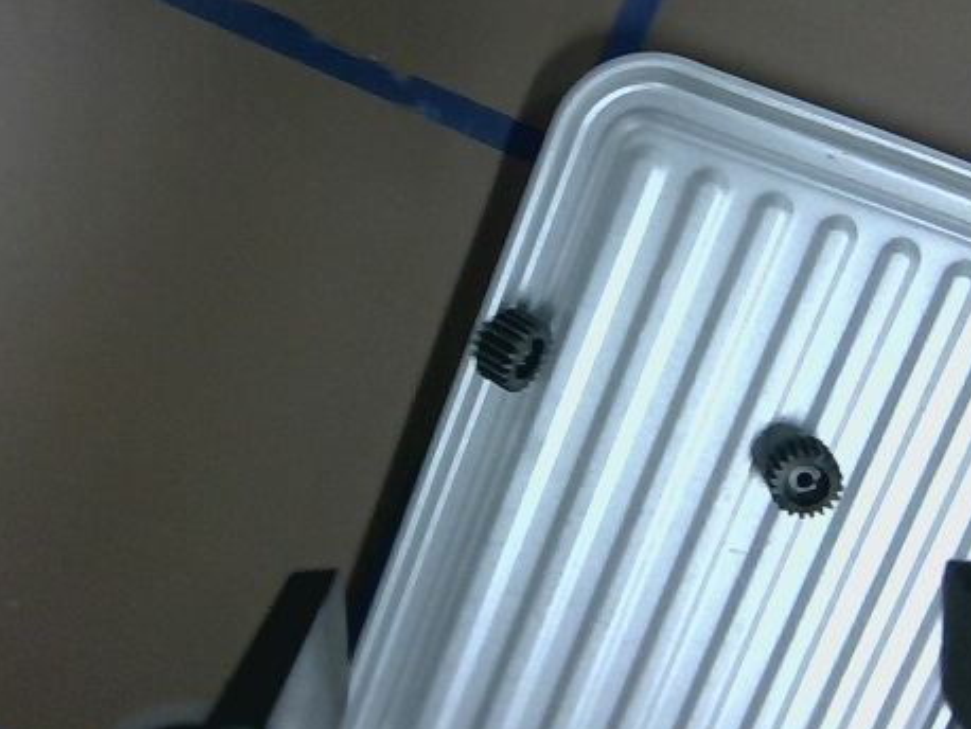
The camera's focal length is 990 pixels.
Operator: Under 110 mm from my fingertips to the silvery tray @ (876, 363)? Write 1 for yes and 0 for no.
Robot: 0
